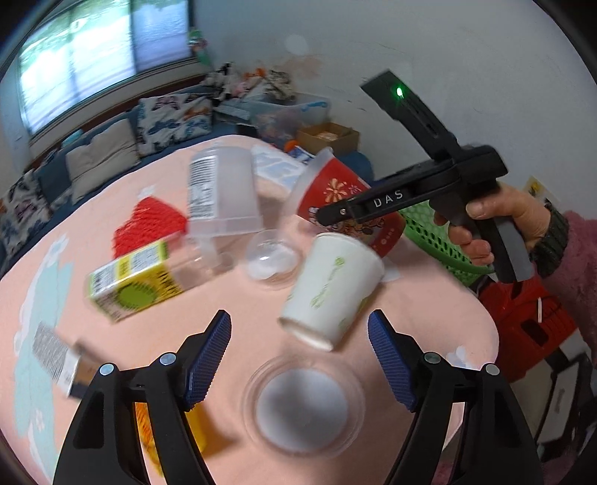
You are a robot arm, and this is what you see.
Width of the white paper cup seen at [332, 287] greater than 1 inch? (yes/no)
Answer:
Yes
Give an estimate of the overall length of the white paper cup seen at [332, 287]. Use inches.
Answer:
Roughly 4.0 inches
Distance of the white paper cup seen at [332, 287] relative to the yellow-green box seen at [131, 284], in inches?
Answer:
Roughly 7.4 inches
